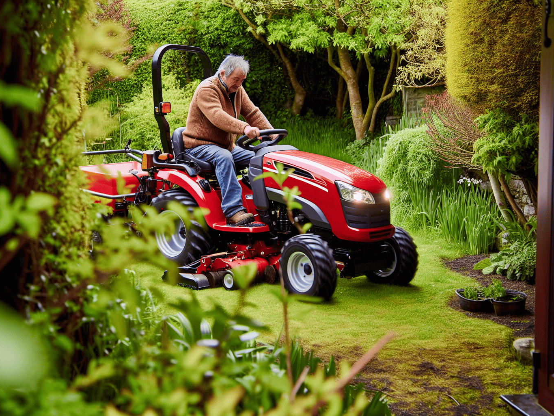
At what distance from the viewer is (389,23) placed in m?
7.99

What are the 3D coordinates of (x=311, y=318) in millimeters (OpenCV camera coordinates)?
(219, 714, 3453)

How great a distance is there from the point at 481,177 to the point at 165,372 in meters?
5.44

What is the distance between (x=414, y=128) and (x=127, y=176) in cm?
339

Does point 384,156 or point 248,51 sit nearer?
point 384,156

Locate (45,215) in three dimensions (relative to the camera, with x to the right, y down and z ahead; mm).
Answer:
(-473, 16, 1064)

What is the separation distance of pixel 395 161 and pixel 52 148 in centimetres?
550

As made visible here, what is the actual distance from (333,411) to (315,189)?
3050 mm

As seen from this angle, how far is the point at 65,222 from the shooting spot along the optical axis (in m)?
1.19

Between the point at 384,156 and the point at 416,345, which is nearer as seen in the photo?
the point at 416,345

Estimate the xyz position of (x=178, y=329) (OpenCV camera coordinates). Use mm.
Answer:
(-387, 475, 2071)

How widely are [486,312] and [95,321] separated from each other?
10.1ft

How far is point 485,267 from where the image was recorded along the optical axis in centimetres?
470

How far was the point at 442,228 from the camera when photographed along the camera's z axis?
18.5 ft

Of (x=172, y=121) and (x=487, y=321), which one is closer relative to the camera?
(x=487, y=321)

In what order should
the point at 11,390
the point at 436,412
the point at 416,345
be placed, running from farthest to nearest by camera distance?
the point at 416,345, the point at 436,412, the point at 11,390

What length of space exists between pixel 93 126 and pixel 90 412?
0.63 meters

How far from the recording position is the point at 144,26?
10.5m

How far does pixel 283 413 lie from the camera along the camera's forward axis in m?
0.78

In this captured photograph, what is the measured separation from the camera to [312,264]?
3563 millimetres

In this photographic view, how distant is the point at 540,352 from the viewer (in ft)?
7.56

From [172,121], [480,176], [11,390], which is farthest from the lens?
[172,121]

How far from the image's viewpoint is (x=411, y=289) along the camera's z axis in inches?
163
